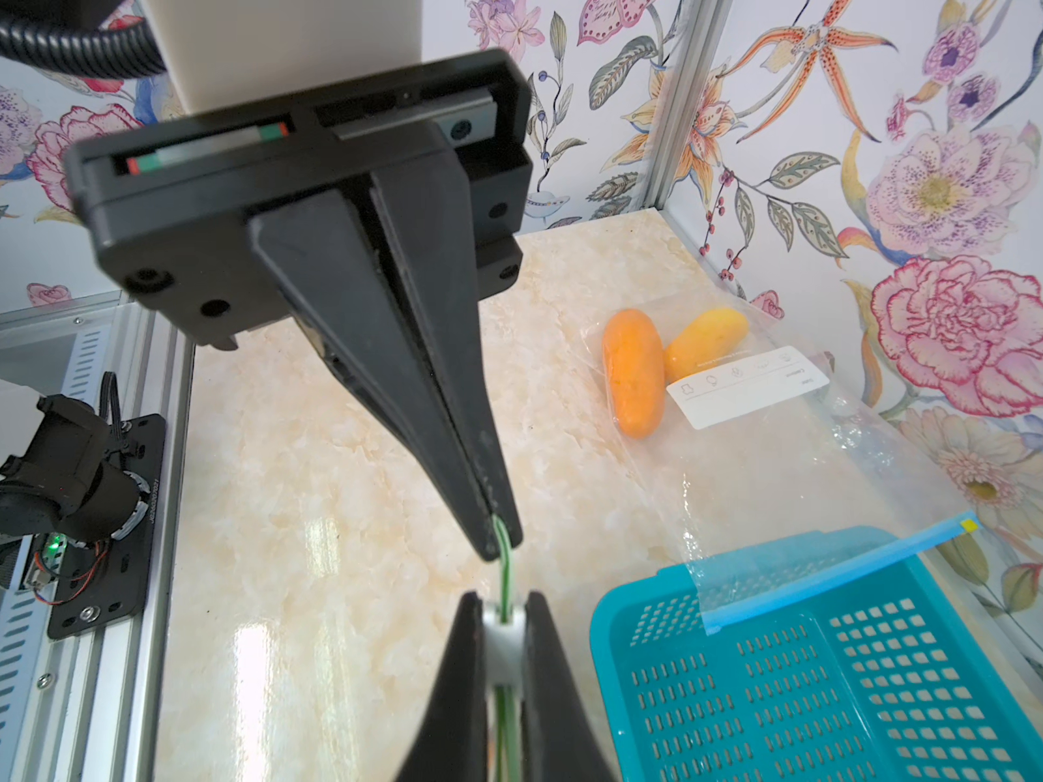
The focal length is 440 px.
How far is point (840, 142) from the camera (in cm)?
45.5
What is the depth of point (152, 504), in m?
0.435
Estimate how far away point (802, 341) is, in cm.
55.3
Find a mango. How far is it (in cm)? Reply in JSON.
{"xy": [631, 337], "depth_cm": 48.8}
